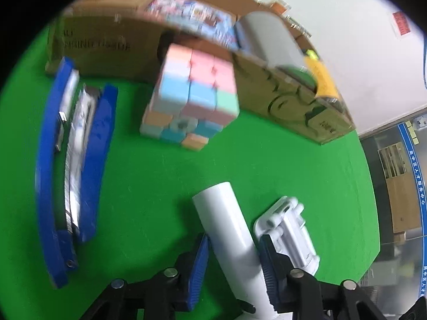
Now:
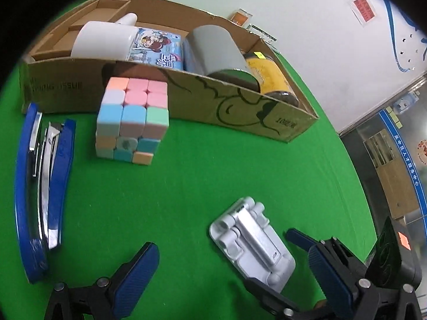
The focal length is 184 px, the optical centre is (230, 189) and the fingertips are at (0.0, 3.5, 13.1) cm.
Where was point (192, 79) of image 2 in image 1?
[258, 69]
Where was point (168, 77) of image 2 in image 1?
[235, 61]
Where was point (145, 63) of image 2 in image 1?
[209, 40]
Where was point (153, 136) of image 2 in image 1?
[218, 121]
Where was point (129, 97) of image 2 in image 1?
[194, 74]
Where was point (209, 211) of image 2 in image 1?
[253, 205]
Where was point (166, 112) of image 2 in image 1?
[235, 99]
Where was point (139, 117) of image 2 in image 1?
[208, 98]
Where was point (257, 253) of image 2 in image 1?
[293, 253]
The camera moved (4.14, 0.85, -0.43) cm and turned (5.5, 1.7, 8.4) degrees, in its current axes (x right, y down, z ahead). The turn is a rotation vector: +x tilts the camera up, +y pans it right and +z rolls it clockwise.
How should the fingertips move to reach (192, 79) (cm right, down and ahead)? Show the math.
Same point in image 1: (258, 69)
Lens distortion: too large to triangulate
Depth by eye ~ 15.0 cm
Right of the camera ~ -3.6 cm
Down from the camera ~ -10.6 cm
Offset = (right, down, depth) - fingertips = (-3.6, -10.6, 15.0) - (0.0, 3.5, 13.1) = (-3.6, -14.1, 1.9) cm
Between the fingers? no
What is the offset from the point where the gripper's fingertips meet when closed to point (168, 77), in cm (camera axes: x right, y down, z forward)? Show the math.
Same point in image 1: (235, 61)
Lens distortion: too large to triangulate
Depth by eye ~ 13.9 cm
Right of the camera ~ -5.7 cm
Down from the camera ~ -10.3 cm
Offset = (right, down, depth) - fingertips = (-5.7, -10.3, 13.9) - (0.0, 3.5, 13.1) = (-5.7, -13.8, 0.8) cm
Between the fingers? no
